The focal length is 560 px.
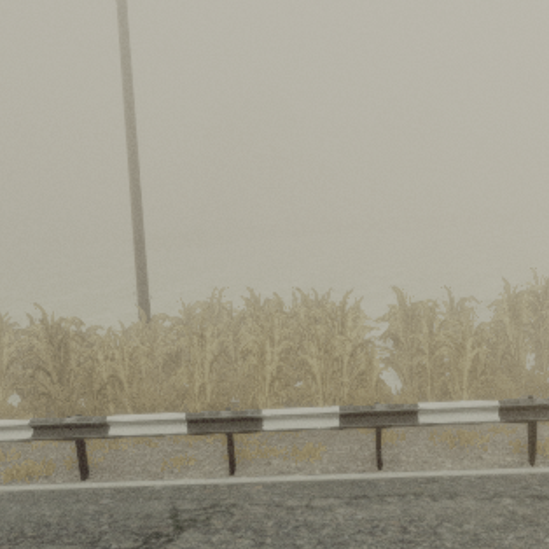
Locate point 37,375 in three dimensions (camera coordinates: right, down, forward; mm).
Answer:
(-4428, 1938, 10810)

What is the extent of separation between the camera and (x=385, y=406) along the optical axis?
6938 mm

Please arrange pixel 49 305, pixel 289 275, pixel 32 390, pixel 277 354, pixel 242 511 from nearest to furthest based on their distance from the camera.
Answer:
pixel 242 511 → pixel 277 354 → pixel 32 390 → pixel 49 305 → pixel 289 275

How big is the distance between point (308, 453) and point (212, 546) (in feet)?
8.25

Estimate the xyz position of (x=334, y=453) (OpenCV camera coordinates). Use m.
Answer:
(0.89, 2.63, 7.95)

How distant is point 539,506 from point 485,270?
26.4 metres

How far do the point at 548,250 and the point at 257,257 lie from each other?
73.7 feet

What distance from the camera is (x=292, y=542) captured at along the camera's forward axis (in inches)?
216

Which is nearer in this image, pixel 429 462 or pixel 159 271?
pixel 429 462

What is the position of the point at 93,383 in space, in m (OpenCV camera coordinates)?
(-3.00, 1.87, 9.53)

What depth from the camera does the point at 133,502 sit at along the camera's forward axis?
667 centimetres

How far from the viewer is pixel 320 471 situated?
24.2 feet

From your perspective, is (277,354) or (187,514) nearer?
(187,514)

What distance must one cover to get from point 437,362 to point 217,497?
14.8 ft

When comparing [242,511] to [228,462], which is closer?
[242,511]

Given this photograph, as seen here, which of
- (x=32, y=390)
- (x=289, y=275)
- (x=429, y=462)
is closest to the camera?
(x=429, y=462)

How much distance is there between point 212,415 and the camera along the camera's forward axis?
23.5 ft

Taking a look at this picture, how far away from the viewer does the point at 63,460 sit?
329 inches

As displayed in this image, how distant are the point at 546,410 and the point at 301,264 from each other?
111ft
